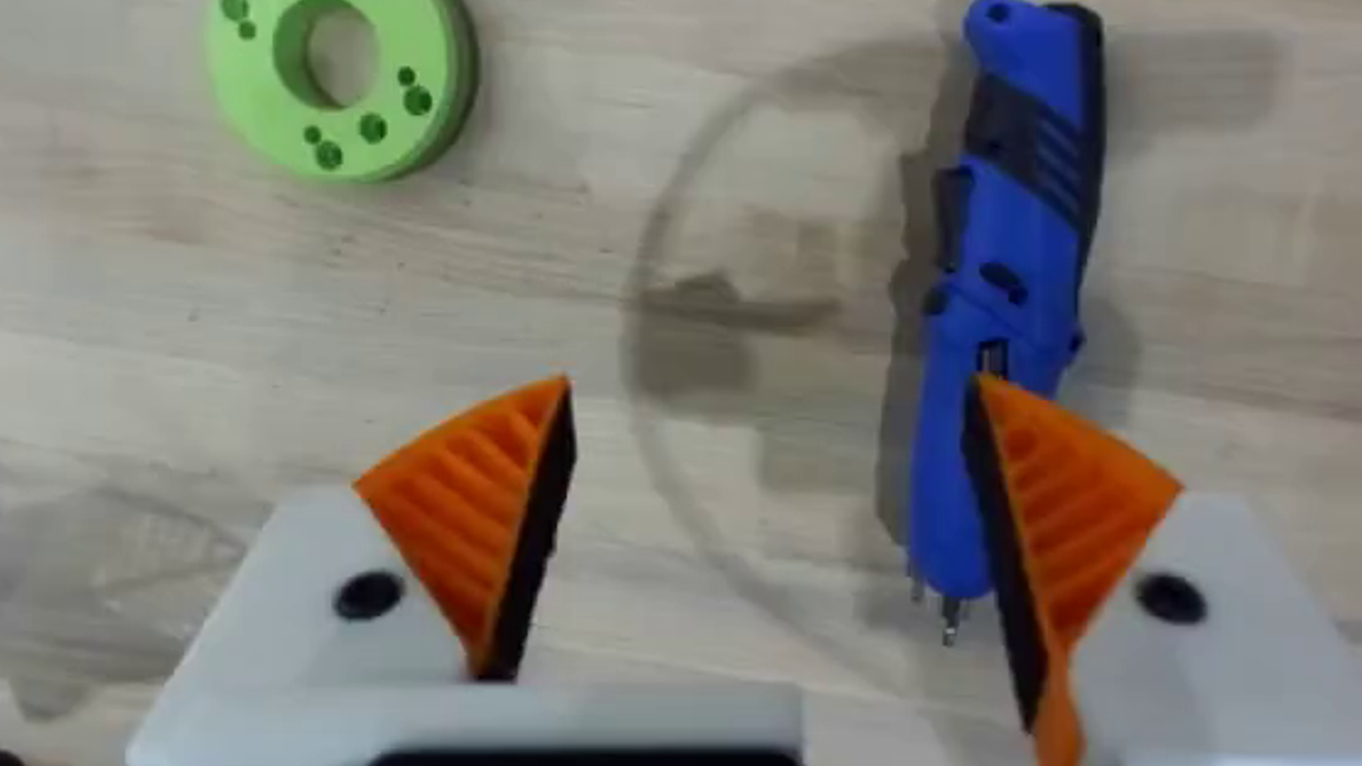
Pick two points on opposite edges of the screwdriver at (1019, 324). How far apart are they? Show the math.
Physical span ≈ 5.3 cm
Edges: (923, 313), (1081, 331)
Apparent span = √((1081 - 923)² + (331 - 313)²) = 159 px
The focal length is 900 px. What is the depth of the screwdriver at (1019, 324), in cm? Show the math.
Depth = focal length · physical span / apparent span = 900 · 5.3 / 159 = 30.0 cm
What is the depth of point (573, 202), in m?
0.334
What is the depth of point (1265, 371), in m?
0.333
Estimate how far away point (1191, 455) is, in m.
0.342
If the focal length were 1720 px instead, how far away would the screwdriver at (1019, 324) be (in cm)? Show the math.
Depth = focal length · physical span / apparent span = 1720 · 5.3 / 159 = 57.3 cm
